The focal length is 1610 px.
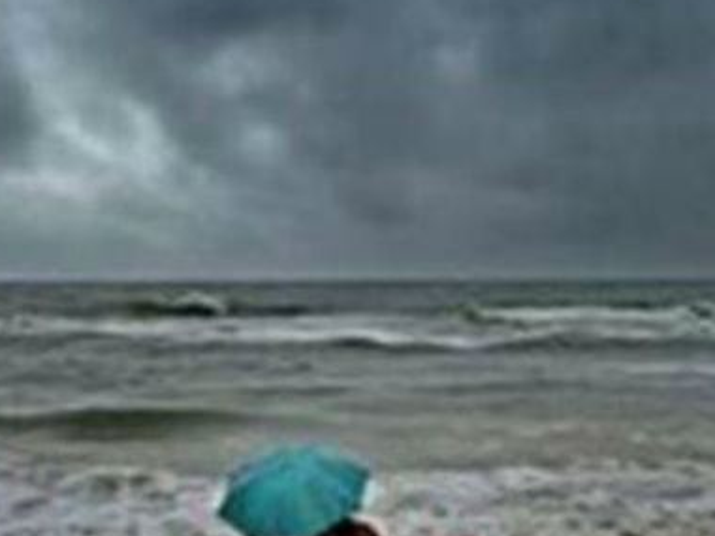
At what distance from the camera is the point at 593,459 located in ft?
55.2

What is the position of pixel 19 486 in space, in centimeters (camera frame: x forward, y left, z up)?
(1511, 321, -208)

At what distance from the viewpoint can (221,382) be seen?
29.6 metres

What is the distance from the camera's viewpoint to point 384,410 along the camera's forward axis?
77.3 ft

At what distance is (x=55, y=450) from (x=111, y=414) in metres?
4.51

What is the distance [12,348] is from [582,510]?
29691 mm

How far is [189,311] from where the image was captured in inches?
2640

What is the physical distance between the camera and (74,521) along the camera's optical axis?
1292cm

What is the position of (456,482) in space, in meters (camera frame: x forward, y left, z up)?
(15.31, -0.94, -2.05)

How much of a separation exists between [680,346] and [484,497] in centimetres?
2814

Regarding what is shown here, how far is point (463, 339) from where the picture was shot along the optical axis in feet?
153

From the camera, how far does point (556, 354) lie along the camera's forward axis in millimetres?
38106

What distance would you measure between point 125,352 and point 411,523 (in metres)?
27.0

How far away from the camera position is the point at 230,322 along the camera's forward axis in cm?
5839

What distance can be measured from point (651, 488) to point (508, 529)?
260 cm

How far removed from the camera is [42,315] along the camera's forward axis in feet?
216

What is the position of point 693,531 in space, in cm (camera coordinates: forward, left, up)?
(1235, -257, -202)
